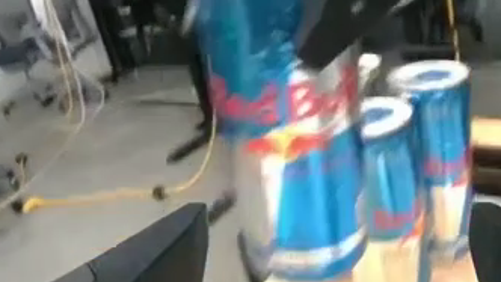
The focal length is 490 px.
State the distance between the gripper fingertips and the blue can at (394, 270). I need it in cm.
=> About 20.0 centimeters.
